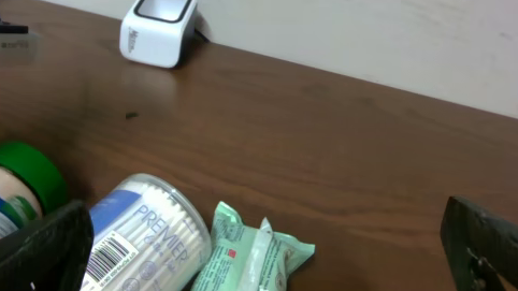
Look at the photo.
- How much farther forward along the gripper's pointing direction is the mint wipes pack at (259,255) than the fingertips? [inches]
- 4 inches.
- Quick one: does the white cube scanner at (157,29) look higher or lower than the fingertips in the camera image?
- Higher.
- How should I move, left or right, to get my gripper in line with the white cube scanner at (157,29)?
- Left.
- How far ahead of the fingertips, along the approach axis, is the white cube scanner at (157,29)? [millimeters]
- 415 millimeters.
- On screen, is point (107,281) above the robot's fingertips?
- No.
